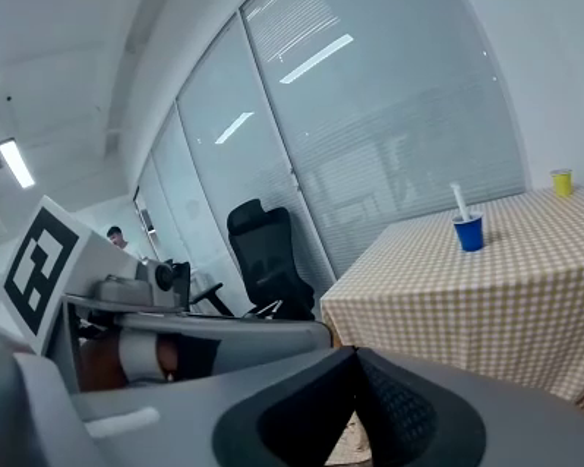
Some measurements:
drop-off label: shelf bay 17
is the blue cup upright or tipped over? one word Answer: Upright
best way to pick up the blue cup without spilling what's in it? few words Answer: Grip the sides gently, keep it level
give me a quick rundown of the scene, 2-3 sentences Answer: It's an office-like room with glass partitions and a black mesh chair. On the right, a table with a checked cloth holds a blue cup with a white utensil in it and a yellow cup near the back. A black-and-white marker sits on the left, with a person partly visible in the background.
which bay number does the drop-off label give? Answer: Bay 17
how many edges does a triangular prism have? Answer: Nine edges
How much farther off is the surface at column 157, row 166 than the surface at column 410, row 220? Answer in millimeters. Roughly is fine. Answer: 1889 mm
